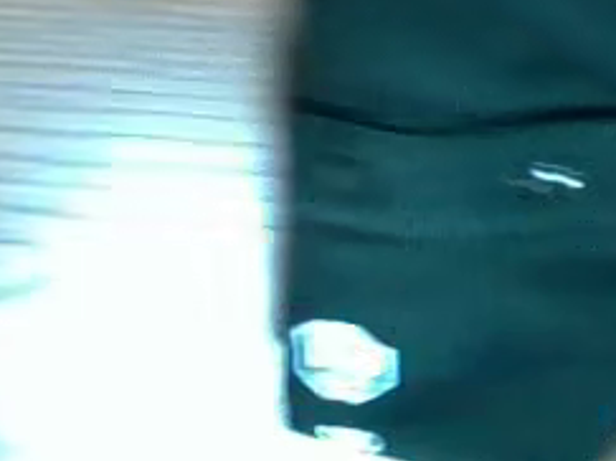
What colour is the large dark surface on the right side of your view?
Dark teal green

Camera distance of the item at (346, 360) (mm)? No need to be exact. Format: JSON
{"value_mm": 218}

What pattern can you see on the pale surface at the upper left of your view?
It has thin, roughly horizontal lines running across it.

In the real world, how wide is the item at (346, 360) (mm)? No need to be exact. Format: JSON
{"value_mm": 29}

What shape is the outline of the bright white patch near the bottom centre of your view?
Roughly octagonal

